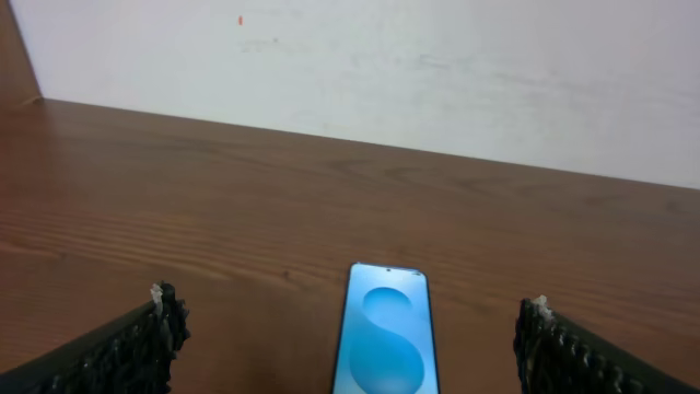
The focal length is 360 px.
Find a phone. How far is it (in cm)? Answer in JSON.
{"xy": [385, 362], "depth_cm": 25.9}
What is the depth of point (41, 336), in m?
0.25
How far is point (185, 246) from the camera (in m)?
0.35
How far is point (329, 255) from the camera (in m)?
0.36
